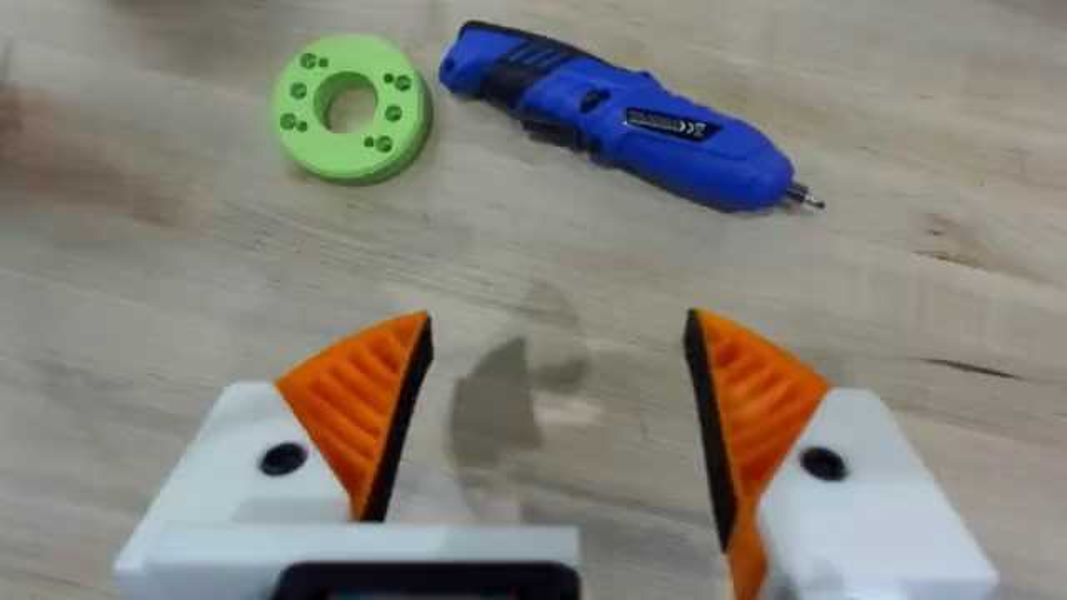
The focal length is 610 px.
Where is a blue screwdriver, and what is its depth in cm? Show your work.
Location: (594, 107)
Endpoints: (453, 48), (812, 195)
Size in pixels = √((812 - 453)² + (195 - 48)²) = 388 px
True size ≈ 22.3 cm
Depth = focal length × true size / size in pixels = 610 × 22.3 / 388 = 35.1 cm
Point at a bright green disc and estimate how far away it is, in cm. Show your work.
Location: (350, 60)
Endpoints: (274, 109), (430, 109)
Size in pixels = 430 - 274 = 156 px
True size ≈ 9.0 cm
Depth = focal length × true size / size in pixels = 610 × 9.0 / 156 = 35.2 cm
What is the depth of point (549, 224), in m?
0.36
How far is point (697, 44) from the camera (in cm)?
37.4
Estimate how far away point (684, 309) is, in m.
0.35
